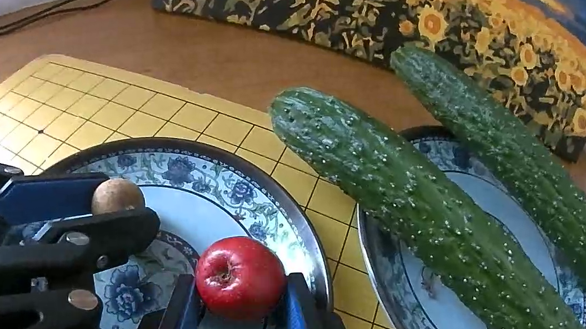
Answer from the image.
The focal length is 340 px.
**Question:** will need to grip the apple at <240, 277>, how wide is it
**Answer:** Approximately 3.1 centimetres

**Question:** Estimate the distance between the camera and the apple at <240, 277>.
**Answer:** Approximately 10.7 centimetres

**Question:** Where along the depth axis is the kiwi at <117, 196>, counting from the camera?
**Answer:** Approximately 13.3 centimetres

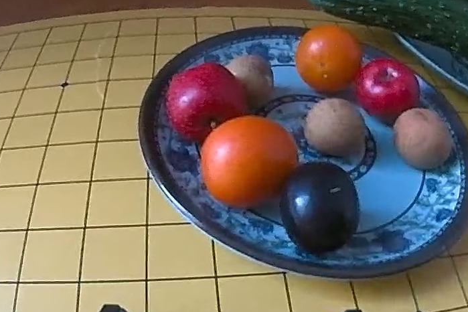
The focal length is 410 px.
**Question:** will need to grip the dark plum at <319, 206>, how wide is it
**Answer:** Approximately 2.4 centimetres

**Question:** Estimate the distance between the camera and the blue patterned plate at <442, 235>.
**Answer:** Approximately 13.8 centimetres

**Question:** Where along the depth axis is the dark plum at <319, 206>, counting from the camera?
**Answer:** Approximately 12.0 centimetres

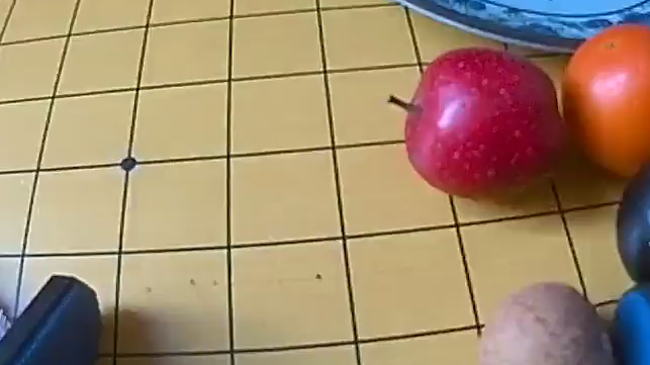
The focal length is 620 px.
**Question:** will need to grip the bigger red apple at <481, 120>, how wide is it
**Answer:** Approximately 3.0 centimetres

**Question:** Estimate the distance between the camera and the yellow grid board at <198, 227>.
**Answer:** Approximately 12.6 centimetres

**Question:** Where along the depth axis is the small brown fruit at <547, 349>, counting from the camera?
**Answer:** Approximately 8.9 centimetres

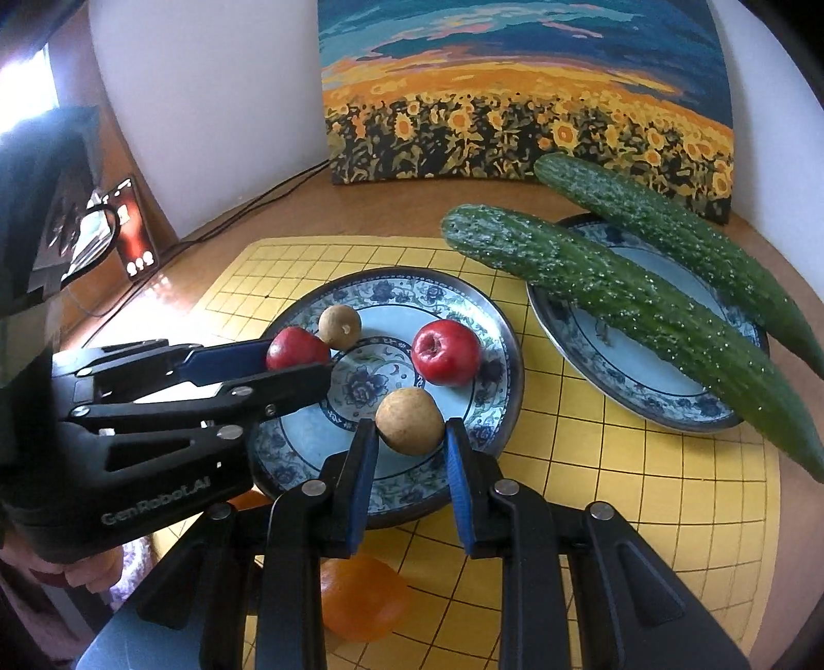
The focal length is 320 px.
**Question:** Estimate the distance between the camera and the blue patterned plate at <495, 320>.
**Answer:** Approximately 15.6 centimetres

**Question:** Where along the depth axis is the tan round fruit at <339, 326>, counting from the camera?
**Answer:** Approximately 16.2 centimetres

